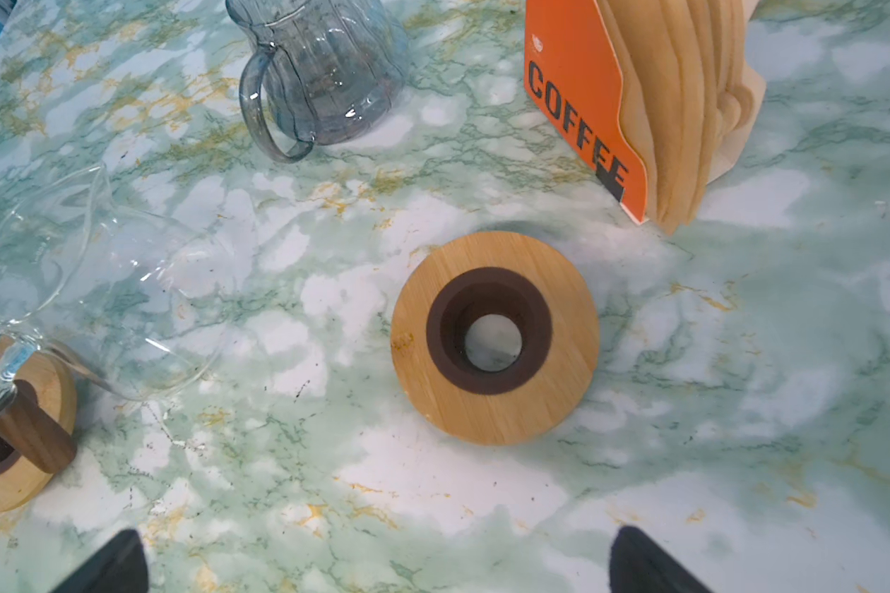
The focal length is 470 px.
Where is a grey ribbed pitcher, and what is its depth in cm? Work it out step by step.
Location: (331, 46)
Endpoints: (241, 77), (376, 0)
Size in the image = √((376 − 241)² + (77 − 0)²) = 155 px
True size ≈ 9.7 cm
Depth = focal length × true size / size in the image = 470 × 9.7 / 155 = 29.4 cm
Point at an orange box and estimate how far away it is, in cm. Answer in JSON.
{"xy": [571, 70], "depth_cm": 23.3}
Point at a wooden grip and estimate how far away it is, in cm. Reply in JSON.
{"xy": [25, 426], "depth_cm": 25.6}
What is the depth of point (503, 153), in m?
0.291
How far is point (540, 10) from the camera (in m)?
0.237
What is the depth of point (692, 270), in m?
0.232
